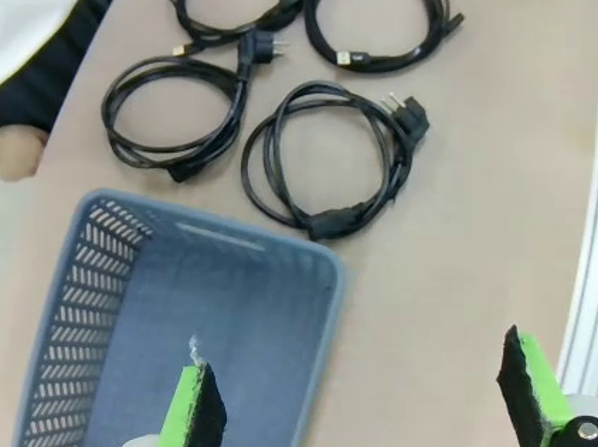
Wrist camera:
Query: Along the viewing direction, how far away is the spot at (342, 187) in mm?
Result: 512
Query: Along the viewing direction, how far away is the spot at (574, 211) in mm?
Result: 489
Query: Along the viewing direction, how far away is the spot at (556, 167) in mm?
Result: 501
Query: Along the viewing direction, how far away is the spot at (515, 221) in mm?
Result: 491
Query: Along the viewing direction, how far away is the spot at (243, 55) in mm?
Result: 518
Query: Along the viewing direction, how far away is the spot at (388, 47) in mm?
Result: 544
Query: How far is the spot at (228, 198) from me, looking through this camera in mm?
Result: 519
